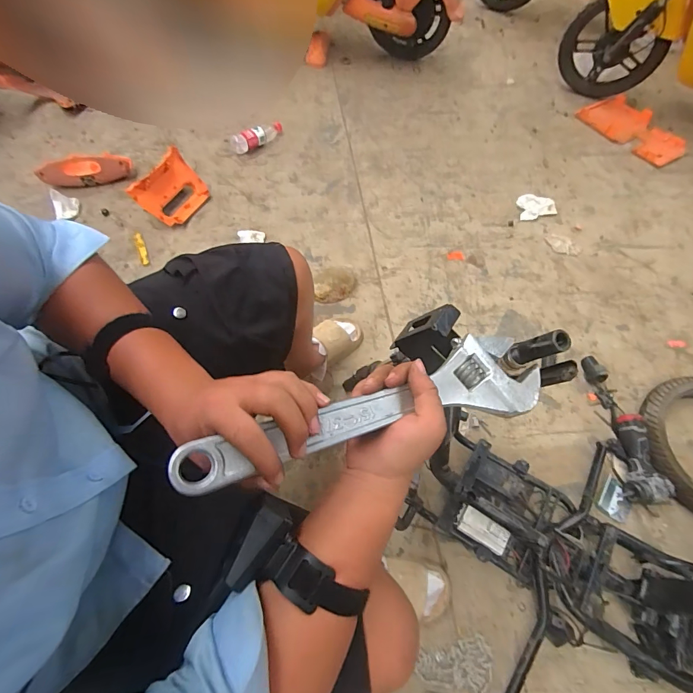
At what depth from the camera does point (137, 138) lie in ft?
4.78

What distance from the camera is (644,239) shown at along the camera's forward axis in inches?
50.65

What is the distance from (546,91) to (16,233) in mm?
2089

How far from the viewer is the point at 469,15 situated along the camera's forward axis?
200.0 cm

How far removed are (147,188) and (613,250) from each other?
1542mm

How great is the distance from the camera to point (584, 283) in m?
1.21

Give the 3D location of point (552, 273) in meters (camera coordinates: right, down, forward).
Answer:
(0.660, -0.233, 1.232)

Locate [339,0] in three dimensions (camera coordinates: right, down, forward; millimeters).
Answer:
(-29, -1425, 1605)

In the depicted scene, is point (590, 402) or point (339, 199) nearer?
point (590, 402)

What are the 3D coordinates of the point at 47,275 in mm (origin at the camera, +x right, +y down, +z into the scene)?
(-268, -64, 350)

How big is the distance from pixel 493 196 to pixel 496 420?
0.85 meters

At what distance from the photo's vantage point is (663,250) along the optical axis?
1.27m

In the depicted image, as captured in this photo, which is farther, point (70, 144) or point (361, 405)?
point (70, 144)

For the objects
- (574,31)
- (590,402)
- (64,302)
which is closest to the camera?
(64,302)

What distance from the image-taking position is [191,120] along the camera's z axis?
1.44 m

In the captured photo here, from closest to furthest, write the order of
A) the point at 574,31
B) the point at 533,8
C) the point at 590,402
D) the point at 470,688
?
the point at 470,688, the point at 590,402, the point at 574,31, the point at 533,8

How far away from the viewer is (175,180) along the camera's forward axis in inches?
51.16

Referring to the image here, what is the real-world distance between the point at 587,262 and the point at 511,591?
1.01 meters

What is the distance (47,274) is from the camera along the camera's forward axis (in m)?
0.35

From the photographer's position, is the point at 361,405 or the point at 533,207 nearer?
the point at 361,405

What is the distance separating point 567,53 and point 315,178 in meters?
1.25

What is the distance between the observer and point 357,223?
1.31 metres

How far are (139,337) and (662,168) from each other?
1.94 metres
